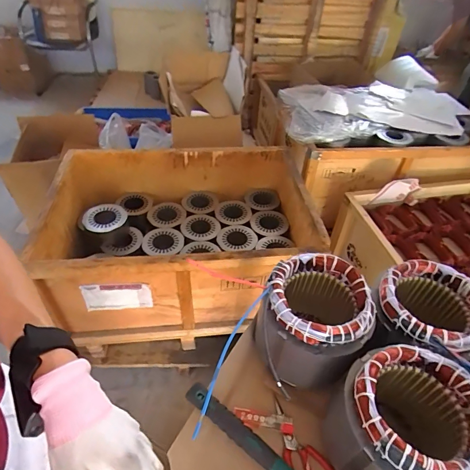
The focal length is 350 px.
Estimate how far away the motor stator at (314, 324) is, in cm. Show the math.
Edges: (314, 253), (314, 388)
Actual size ~ 20.3 cm
Size in the image = 388 - 253 = 135 px
Distance = focal length * actual size / size in the image = 350 * 20.3 / 135 = 52.6 cm
